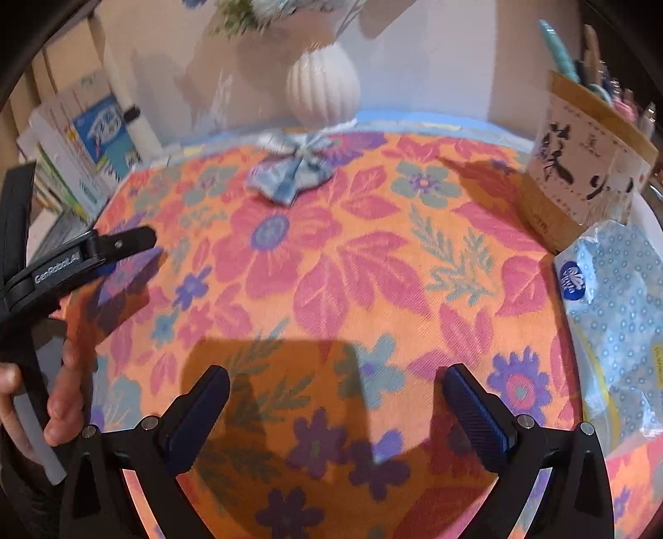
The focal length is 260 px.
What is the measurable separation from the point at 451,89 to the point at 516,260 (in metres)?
0.312

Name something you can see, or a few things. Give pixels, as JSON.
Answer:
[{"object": "paper pen holder", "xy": [589, 170]}, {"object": "blue dotted packet", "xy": [618, 315]}]

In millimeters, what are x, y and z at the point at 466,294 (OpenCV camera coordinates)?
(73, 0, 129)

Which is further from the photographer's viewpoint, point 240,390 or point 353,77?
point 353,77

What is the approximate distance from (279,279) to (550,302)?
0.171m

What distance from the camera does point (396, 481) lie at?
0.282ft

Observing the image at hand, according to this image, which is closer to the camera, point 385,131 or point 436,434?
point 436,434

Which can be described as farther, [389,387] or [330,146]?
[330,146]

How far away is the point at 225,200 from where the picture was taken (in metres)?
0.212

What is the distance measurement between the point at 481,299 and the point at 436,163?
0.472ft

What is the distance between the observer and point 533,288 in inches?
4.82

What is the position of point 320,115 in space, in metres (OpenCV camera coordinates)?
(-0.016, -0.207, 0.244)

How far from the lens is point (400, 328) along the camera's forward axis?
0.410 ft

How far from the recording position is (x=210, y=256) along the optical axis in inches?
6.84

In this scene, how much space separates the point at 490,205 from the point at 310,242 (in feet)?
0.467

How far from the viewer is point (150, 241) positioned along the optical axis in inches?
5.92

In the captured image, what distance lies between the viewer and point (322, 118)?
0.248m

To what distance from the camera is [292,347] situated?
0.418ft
